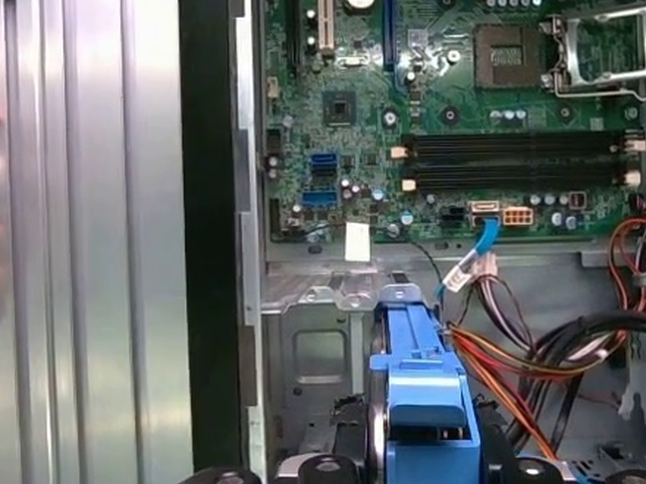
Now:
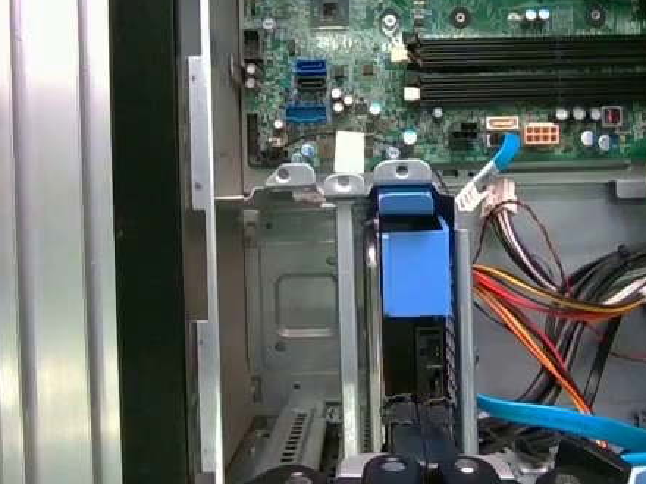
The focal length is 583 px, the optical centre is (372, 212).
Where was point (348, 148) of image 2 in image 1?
[357, 241]
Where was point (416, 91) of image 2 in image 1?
[412, 183]
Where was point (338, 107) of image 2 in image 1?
[347, 194]
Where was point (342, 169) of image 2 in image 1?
[352, 258]
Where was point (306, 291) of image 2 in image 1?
[319, 343]
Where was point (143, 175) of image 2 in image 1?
[210, 303]
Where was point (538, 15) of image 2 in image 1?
[515, 114]
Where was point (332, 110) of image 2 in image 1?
[342, 196]
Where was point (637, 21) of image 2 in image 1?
[601, 117]
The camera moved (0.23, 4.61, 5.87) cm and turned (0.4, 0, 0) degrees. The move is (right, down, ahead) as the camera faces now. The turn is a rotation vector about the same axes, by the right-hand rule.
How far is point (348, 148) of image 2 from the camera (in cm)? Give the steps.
Match in image 1: (357, 241)
Lens distortion: small
Corrected for the turn = (357, 241) rotated by (-0.4, 0, 0) degrees = (357, 245)
Shift in y = 245 − 148 = 97 px
Pixels from centre = 245 − 212 = 33 px
Depth = (focal length × move down − pixels from centre × move ahead) ÷ shift = (583 × 4.61 − 33 × 5.87) ÷ 97 = (2687.63 − 193.71) ÷ 97 = 2493.92 ÷ 97 = 25.7 cm
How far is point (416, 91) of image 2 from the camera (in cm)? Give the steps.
Match in image 1: (412, 183)
Lens distortion: small
Corrected for the turn = (412, 183) rotated by (-0.4, 0, 0) degrees = (412, 187)
Shift in y = 187 − 91 = 96 px
Pixels from centre = 187 − 212 = -25 px
Depth = (focal length × move down − pixels from centre × move ahead) ÷ shift = (583 × 4.61 − (-25) × 5.87) ÷ 96 = (2687.63 − (-146.75)) ÷ 96 = 2834.38 ÷ 96 = 29.5 cm
